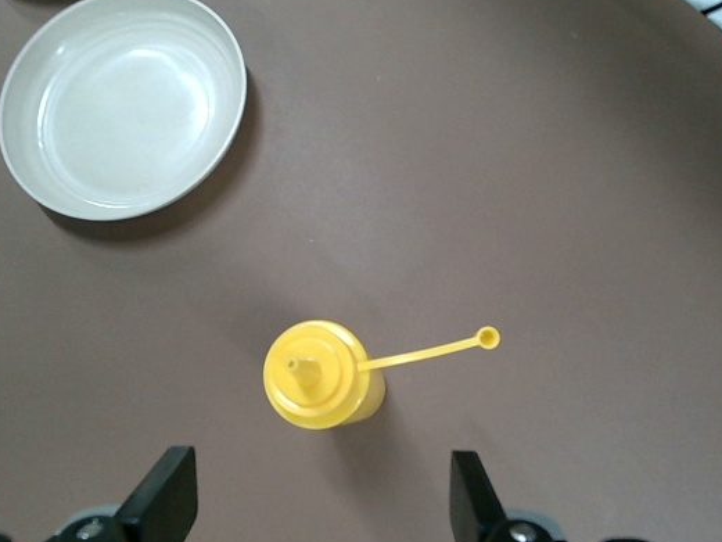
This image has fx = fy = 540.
Express the yellow bottle's location in a fingertip-centered frame whose axes match the camera (x right, y down, z forward). Units: cm. (-0.5, -1.6, 5.6)
